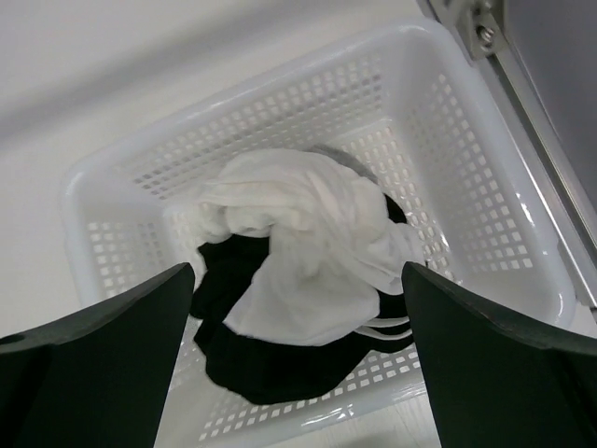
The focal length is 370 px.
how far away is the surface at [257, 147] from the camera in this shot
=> 35.9 cm
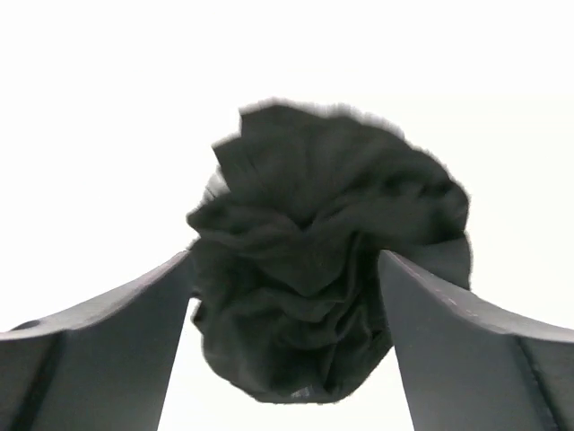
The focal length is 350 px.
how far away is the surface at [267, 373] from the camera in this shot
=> 19.0 cm
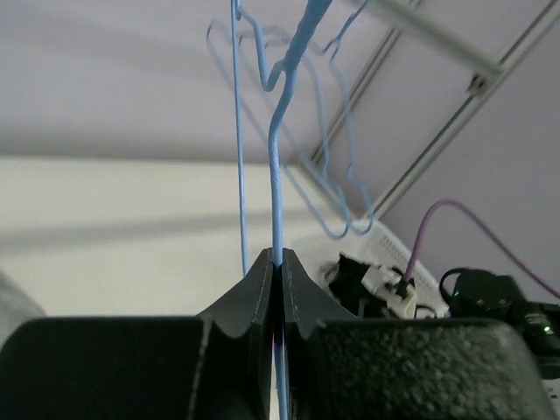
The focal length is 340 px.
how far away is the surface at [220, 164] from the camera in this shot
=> 90.8 cm
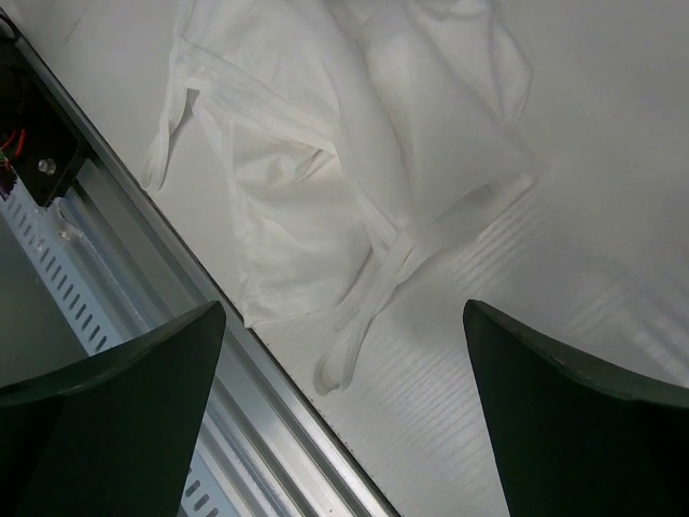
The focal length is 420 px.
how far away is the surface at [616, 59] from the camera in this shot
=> 19.6 cm
